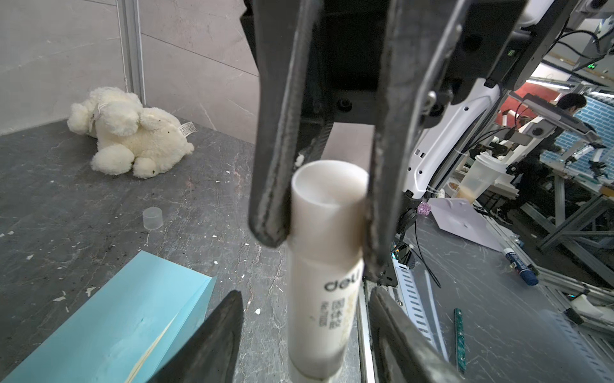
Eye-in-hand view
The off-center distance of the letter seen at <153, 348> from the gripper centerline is 6.6 inches to the left.
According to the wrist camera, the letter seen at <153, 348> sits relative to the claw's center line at 6.8 inches down.
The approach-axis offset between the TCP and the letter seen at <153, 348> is 2.9 inches.
